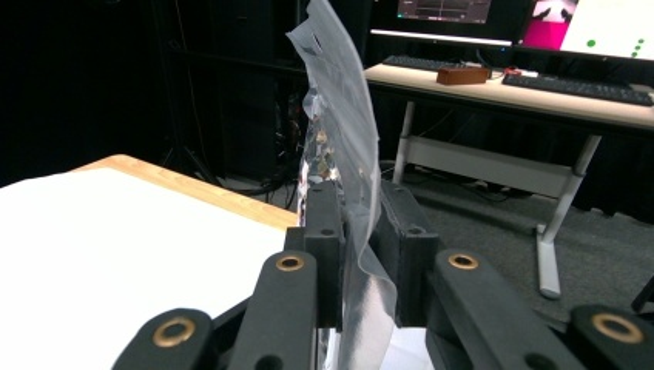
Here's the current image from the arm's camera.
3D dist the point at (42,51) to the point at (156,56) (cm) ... 36.3
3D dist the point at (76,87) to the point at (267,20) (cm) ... 79.5
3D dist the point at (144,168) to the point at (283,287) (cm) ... 72.8
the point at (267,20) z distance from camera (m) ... 1.468
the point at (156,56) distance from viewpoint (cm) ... 136.0
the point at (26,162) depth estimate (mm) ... 1162
